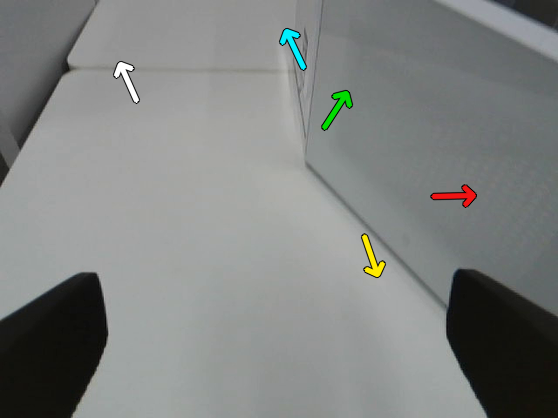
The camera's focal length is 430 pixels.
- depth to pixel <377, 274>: 42.4 centimeters
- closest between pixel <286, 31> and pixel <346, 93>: pixel <346, 93>
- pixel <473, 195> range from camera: 33.2 centimeters
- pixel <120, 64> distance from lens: 69.3 centimeters
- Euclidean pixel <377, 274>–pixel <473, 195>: 13.2 centimeters
